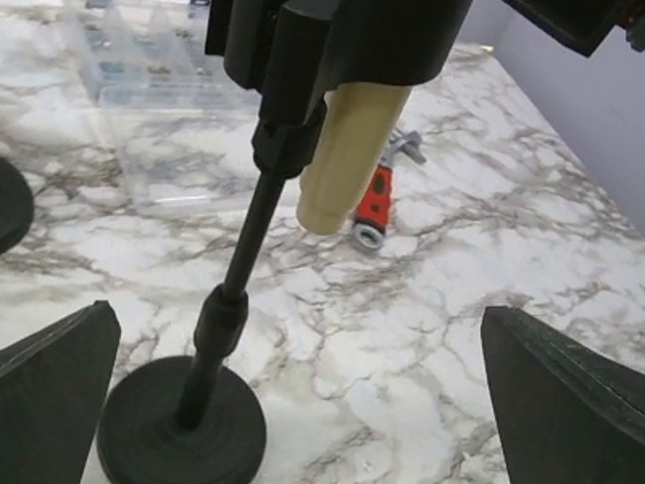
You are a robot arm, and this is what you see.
By my estimate, the point at (592,270) is seventy-seven centimetres from the camera.
As the crow flies, the point at (210,457) to the point at (518,320) is thirty-two centimetres.
The distance from the camera to the point at (123,26) is sixty-six centimetres.
In camera coordinates, the point at (518,320) has a depth of thirteen centimetres.
